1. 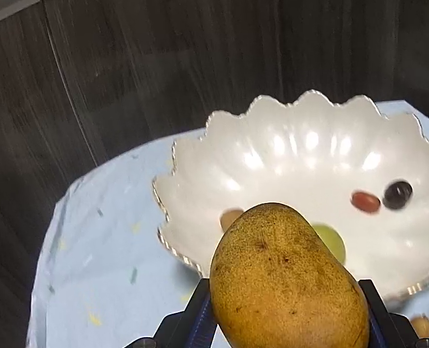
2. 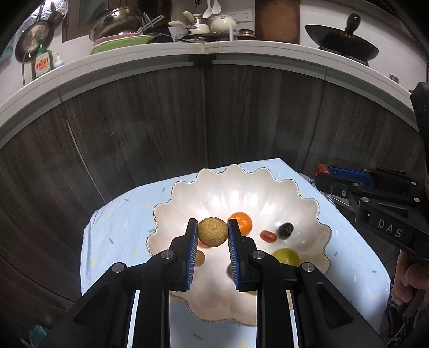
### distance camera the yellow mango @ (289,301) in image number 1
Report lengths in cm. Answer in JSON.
{"answer_cm": 8.3}

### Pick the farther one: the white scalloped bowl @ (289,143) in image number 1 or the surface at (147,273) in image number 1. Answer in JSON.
{"answer": "white scalloped bowl @ (289,143) in image number 1"}

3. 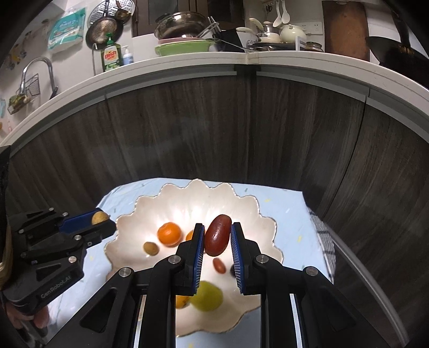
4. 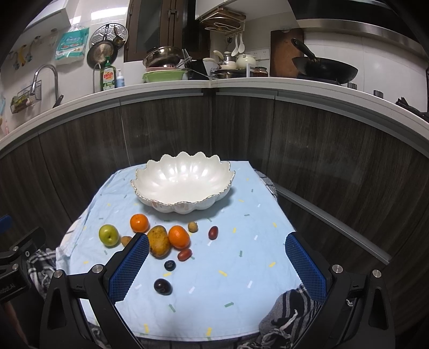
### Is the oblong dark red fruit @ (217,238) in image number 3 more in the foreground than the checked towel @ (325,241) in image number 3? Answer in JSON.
{"answer": true}

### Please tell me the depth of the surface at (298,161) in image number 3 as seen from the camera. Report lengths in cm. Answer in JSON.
{"answer_cm": 40.1}

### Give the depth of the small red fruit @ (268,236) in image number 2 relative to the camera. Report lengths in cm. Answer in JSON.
{"answer_cm": 26.3}

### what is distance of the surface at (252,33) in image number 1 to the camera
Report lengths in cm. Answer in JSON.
{"answer_cm": 59.4}

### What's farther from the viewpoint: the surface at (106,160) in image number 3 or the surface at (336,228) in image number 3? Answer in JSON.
{"answer": "surface at (106,160) in image number 3"}

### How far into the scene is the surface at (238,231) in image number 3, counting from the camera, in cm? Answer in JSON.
{"answer_cm": 10.7}

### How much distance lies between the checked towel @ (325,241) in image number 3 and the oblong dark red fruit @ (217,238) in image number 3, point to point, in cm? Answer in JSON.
{"answer_cm": 28.6}

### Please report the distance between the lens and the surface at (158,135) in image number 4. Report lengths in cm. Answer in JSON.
{"answer_cm": 69.1}

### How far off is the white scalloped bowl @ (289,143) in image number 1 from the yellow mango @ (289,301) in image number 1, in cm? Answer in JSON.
{"answer_cm": 30.2}

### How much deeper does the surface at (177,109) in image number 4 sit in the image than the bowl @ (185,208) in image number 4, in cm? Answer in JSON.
{"answer_cm": 34.1}

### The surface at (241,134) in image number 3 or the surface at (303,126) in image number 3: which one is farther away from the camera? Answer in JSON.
{"answer": "surface at (241,134) in image number 3"}

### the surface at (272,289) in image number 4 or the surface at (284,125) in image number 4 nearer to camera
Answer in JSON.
{"answer": "surface at (272,289) in image number 4"}

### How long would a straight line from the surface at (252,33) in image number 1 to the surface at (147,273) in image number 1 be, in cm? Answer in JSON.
{"answer_cm": 50.3}

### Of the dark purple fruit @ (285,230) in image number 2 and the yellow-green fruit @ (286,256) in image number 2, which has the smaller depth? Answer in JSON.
{"answer": "yellow-green fruit"}

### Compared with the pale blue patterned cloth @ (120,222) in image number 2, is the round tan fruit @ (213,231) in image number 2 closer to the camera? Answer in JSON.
{"answer": true}

